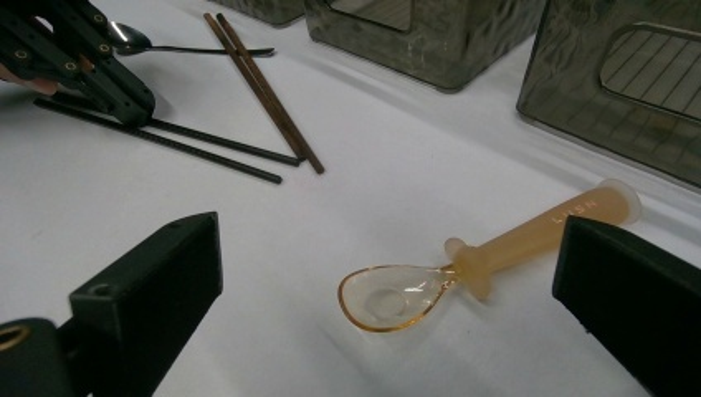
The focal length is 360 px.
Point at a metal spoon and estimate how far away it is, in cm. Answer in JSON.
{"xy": [129, 42], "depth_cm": 32.3}
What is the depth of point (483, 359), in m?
0.126
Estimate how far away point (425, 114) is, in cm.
21.9
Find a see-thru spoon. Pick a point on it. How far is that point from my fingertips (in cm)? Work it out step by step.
Where the fingertips would meet: pixel (378, 219), depth: about 11.2 cm
See-thru spoon: pixel (391, 295), depth: about 14.6 cm
Ahead = object depth - fingertip depth = 14.6 - 11.2 = 3.4 cm
Right of the fingertips: about 0.8 cm
Down from the fingertips: about 3.3 cm
Distance = sqrt(ahead^2 + right^2 + down^2) = sqrt(3.4^2 + 0.8^2 + 3.3^2) = 4.8 cm
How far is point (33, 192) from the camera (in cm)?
21.9
